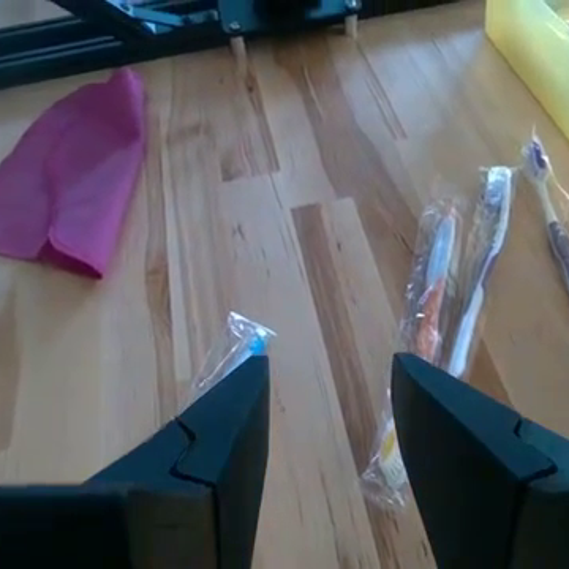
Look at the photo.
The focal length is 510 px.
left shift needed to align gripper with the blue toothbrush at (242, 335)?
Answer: yep
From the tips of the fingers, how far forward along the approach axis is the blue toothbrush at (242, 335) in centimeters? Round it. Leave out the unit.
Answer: 18
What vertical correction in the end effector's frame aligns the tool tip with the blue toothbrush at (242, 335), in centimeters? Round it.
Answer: down by 8
